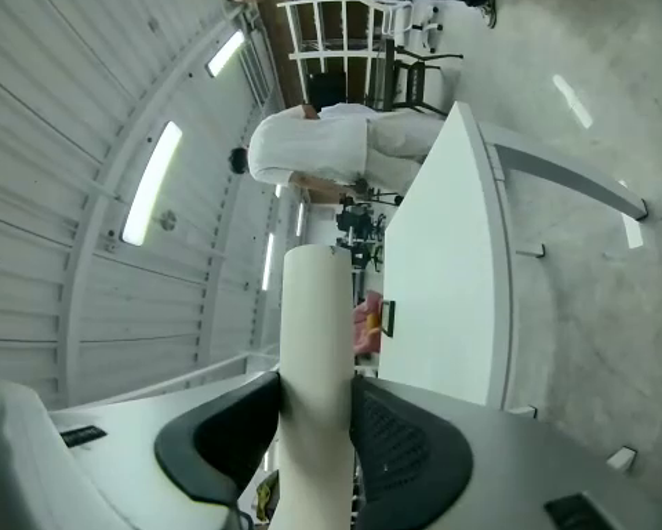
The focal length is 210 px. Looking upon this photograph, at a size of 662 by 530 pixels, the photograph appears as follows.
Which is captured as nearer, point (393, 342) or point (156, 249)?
point (393, 342)

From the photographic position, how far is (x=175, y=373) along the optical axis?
6.584 ft

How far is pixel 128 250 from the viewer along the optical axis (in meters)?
1.42

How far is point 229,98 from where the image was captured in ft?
8.65

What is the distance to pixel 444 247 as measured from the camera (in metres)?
0.32

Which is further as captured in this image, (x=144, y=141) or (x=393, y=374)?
(x=144, y=141)

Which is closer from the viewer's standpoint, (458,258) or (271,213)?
(458,258)

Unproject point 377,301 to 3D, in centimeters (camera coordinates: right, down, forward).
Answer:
(51.9, 40.8, 228.7)

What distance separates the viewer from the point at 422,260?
417 millimetres

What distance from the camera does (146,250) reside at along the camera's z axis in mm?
1628

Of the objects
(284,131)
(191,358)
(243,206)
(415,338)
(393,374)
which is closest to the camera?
(415,338)

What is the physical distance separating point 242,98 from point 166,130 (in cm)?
252.6

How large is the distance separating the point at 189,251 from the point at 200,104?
6.543ft

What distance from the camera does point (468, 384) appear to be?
0.21 metres

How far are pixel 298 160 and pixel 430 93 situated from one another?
198.6 centimetres

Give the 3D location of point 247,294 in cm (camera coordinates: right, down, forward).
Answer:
(-172.7, 61.5, 407.6)

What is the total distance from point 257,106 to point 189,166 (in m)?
2.48

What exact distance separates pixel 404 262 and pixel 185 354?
2918mm

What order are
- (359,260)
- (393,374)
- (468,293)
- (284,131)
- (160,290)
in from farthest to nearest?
(359,260), (160,290), (284,131), (393,374), (468,293)

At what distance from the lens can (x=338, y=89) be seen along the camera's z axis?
3.39 meters

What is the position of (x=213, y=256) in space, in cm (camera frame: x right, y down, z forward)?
(-173.0, -13.7, 278.3)

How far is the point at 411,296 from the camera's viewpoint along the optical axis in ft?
1.53

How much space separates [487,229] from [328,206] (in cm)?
572.3
